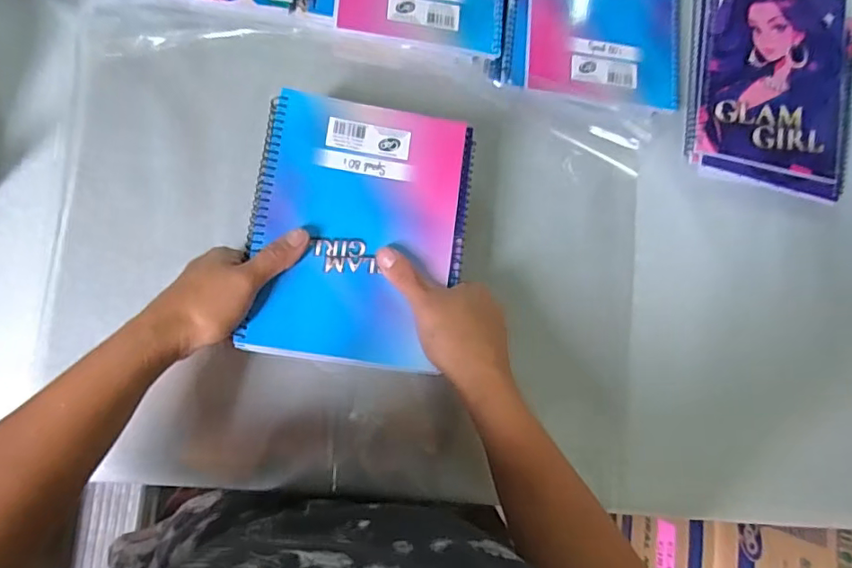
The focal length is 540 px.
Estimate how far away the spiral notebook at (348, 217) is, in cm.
40.1
